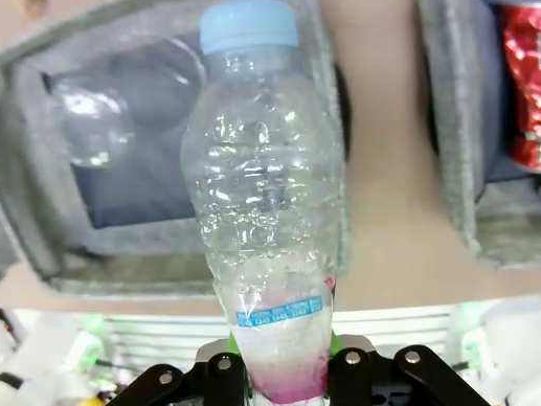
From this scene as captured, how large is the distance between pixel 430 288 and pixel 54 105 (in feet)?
1.298

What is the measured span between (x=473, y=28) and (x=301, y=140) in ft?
0.762

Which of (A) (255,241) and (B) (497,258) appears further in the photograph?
(B) (497,258)

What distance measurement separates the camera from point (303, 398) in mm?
112

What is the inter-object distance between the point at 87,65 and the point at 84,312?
11.88 inches

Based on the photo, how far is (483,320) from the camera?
504 mm

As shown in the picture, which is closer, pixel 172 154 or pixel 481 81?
pixel 481 81

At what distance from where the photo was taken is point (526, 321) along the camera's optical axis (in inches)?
17.69

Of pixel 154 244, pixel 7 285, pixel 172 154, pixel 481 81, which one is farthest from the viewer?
pixel 7 285

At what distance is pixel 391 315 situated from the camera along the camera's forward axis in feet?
1.805

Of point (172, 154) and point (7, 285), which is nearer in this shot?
point (172, 154)

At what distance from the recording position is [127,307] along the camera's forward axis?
1.351 ft

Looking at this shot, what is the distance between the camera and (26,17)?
0.893 ft

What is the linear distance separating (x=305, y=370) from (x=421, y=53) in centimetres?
24.6

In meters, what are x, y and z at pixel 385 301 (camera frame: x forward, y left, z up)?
(0.360, -0.115, -0.097)

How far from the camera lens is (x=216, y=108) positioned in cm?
10.0

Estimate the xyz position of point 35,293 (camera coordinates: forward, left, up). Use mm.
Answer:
(429, 311, -115)

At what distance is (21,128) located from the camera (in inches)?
11.82

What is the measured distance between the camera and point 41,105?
0.302 m

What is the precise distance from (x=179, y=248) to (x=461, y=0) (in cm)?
32.0

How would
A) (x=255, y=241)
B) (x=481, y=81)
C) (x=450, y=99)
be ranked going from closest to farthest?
(x=255, y=241) → (x=450, y=99) → (x=481, y=81)

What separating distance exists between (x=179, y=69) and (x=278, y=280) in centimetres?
23.4

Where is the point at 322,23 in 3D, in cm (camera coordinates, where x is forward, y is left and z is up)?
(19.5, -2.9, 9.9)
